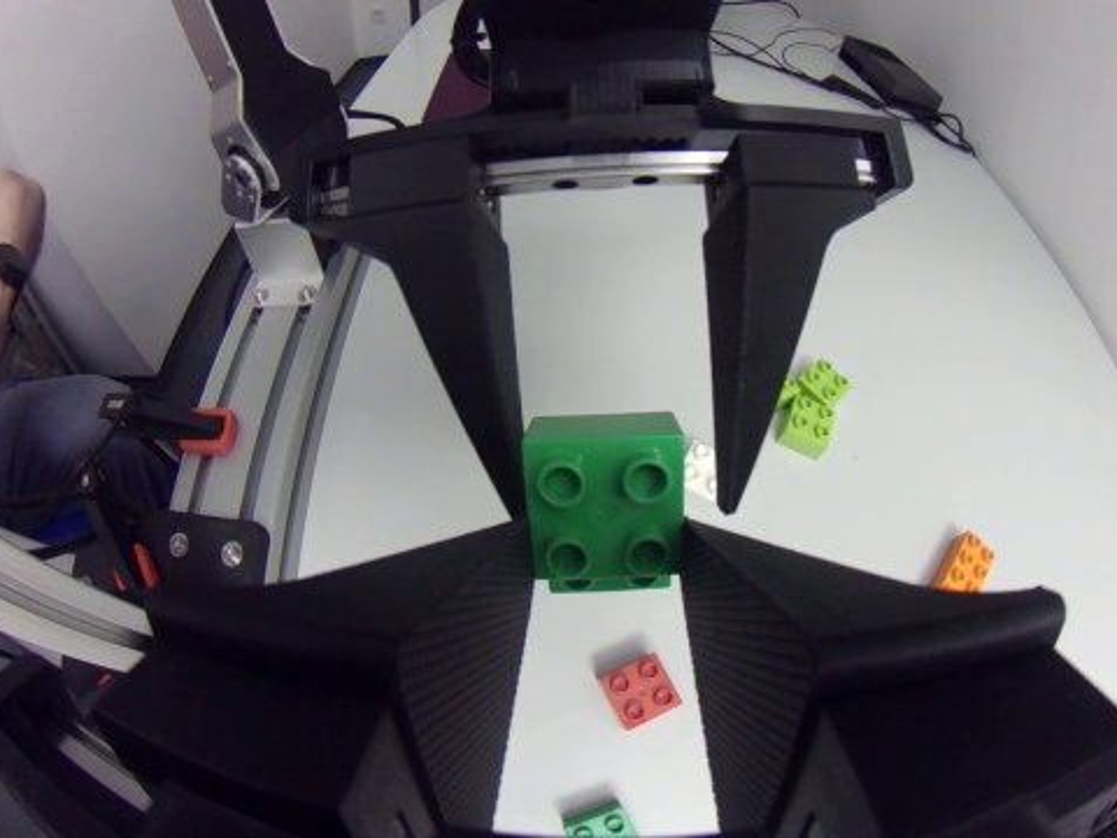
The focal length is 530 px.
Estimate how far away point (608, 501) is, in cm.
11.1
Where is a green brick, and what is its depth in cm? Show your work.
Pixel: (603, 503)
Opposite edges: (526, 505), (682, 500)
Size in the image = sqrt((682 - 526)^2 + (505 - 500)^2) = 156 px
Physical size ≈ 3.3 cm
Depth = focal length * physical size / size in the image = 530 * 3.3 / 156 = 11.2 cm
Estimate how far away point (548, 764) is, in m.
0.22
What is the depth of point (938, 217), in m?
0.55
